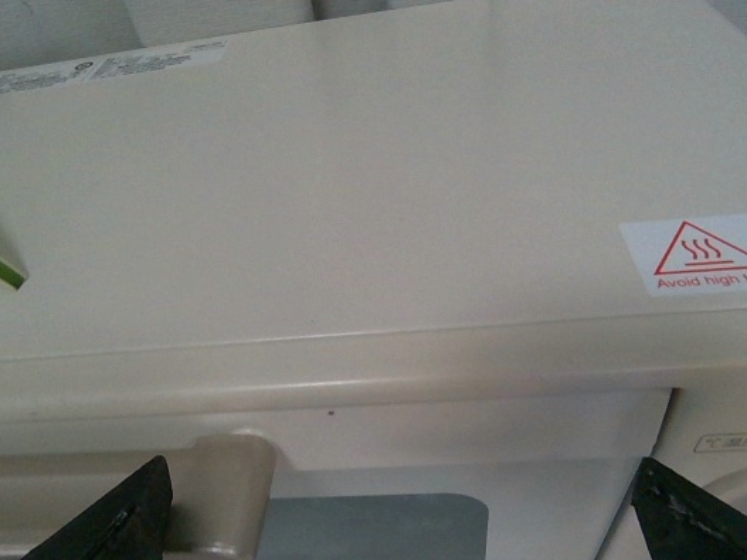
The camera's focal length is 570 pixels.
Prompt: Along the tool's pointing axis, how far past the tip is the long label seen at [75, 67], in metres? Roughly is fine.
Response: 0.20 m

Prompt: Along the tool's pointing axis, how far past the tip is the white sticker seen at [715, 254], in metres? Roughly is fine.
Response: 0.03 m

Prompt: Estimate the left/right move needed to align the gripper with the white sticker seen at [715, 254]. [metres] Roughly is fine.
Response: right: 0.07 m

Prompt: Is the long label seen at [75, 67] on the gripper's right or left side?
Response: left

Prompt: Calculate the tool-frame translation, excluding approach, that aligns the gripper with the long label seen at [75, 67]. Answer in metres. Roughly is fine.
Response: left: 0.13 m and up: 0.05 m

